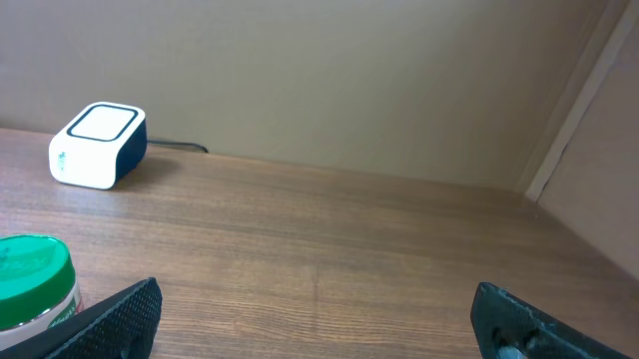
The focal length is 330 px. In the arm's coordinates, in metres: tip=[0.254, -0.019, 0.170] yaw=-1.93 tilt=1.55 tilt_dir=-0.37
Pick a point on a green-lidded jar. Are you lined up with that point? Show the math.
Green-lidded jar: pixel (41, 299)
Spot straight below the gripper: below the picture
Error right in the picture: about -0.157 m
Error up in the picture: about 0.079 m
Picture right, in the arm's axes = (cos(yaw), sin(yaw)) = (cos(-1.93), sin(-1.93)) = (-0.352, -0.936)
Picture up, in the arm's axes = (-sin(yaw), cos(yaw)) = (0.936, -0.352)
Move = error right * picture right + error up * picture up = -0.157 * (-0.352, -0.936) + 0.079 * (0.936, -0.352) = (0.129, 0.119) m
New position = tip + move = (0.254, -0.019) + (0.129, 0.119) = (0.383, 0.100) m
Distance to move = sqrt(0.129^2 + 0.119^2) = 0.176 m
Lined up (within 0.02 m)? 0.176 >= 0.02, so no
